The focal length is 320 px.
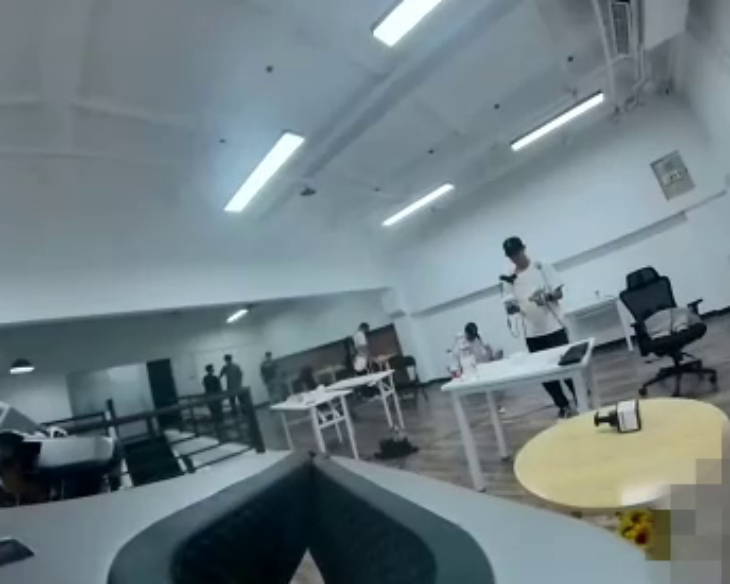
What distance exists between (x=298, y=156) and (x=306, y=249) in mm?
1824

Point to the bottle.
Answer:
(618, 419)

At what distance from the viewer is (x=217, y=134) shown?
329.7cm

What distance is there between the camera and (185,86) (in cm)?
251.5

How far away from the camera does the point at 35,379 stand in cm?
528.3

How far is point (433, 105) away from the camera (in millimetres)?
3747

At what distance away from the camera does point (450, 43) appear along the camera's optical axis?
2.724 m

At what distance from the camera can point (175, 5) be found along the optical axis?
1746 mm

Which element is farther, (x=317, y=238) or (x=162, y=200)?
(x=317, y=238)

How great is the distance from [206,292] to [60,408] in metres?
6.263

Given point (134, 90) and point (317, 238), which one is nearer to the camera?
point (134, 90)

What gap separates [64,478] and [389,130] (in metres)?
4.545

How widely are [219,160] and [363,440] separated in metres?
4.178

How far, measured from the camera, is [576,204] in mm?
4808

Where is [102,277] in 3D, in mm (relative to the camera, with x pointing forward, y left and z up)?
(3085, 3113, 171)

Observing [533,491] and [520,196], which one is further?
[520,196]

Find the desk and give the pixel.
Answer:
(656, 466)

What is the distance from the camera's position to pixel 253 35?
7.475ft

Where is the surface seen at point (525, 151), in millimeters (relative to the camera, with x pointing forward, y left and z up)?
(4976, -2723, 2295)
